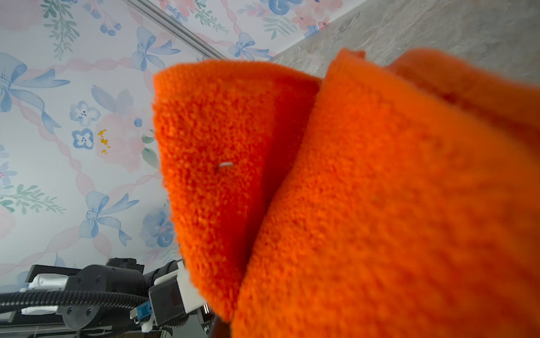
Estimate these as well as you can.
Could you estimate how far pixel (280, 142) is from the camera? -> 6.9cm
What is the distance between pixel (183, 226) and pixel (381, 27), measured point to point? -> 58.0cm
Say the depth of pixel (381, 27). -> 48.6cm
